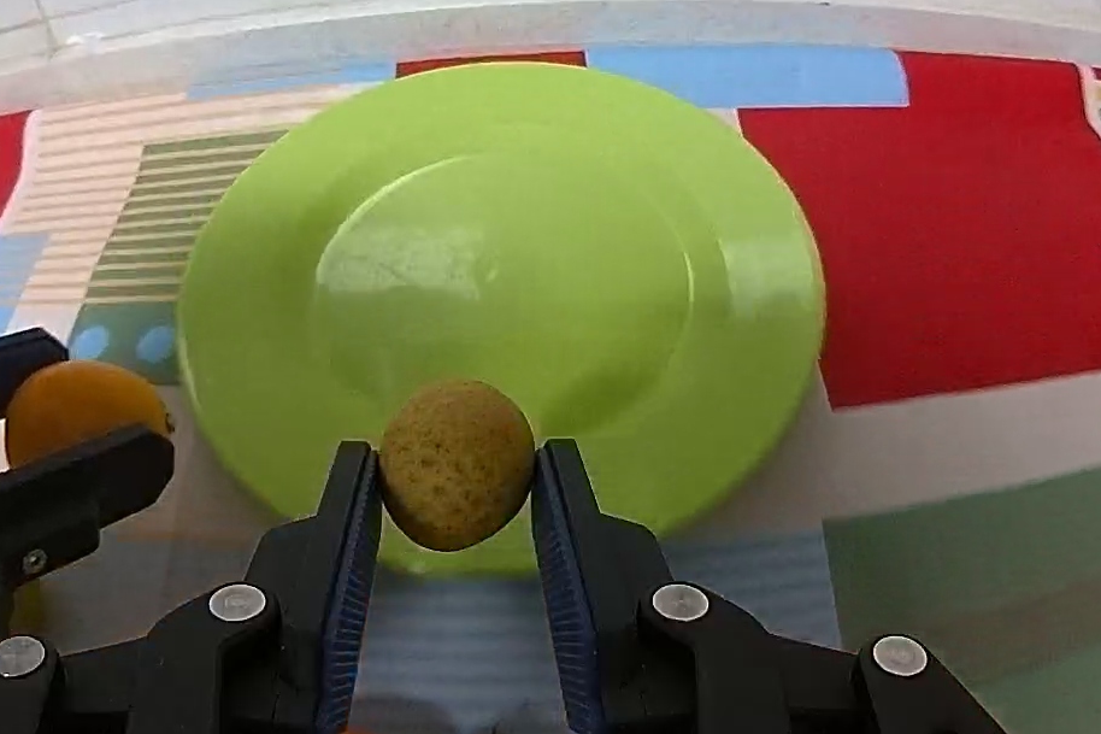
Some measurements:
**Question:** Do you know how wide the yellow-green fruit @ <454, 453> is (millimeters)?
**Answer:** 26 mm.

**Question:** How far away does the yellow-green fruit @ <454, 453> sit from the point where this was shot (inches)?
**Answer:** 4.3 in.

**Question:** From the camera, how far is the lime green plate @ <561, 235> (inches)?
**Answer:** 10.4 in.

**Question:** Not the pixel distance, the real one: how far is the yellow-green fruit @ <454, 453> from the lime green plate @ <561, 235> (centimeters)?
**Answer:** 16.3 cm.

